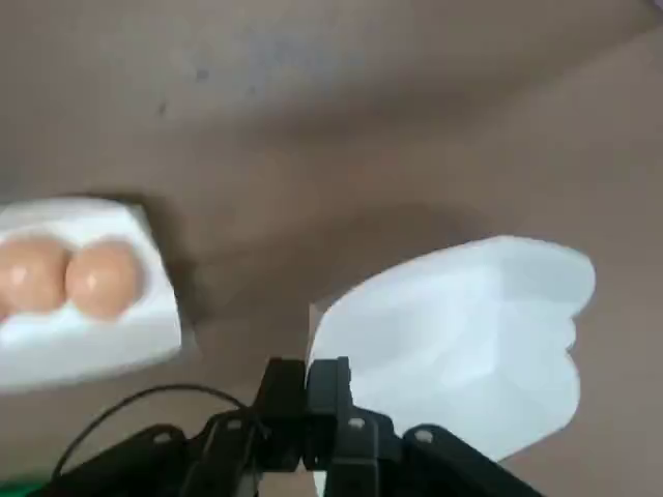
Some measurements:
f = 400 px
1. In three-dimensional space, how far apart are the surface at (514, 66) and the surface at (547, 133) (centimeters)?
5.6 centimeters.
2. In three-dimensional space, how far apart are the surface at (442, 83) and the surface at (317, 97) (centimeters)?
8.7 centimeters.
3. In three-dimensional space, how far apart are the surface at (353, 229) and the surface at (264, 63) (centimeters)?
13.0 centimeters.
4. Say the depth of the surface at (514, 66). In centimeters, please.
27.5 centimeters.
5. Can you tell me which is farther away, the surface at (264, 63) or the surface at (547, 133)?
The surface at (547, 133).
